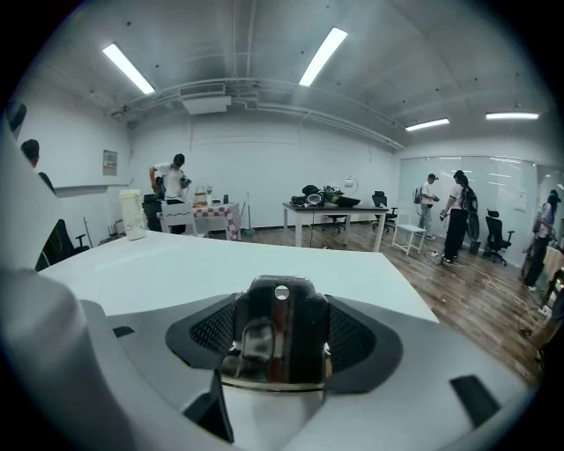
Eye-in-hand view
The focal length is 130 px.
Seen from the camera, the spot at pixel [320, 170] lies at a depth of 311 cm.
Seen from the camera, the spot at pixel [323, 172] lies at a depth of 315 cm.
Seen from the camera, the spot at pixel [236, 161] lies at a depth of 262 cm.
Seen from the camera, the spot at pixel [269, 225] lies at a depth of 320 cm.
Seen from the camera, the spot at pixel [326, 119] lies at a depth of 242 cm.
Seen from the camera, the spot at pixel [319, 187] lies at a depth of 323 cm.
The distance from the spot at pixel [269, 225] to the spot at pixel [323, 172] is 195 cm.
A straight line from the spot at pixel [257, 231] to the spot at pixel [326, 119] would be 308 cm long.
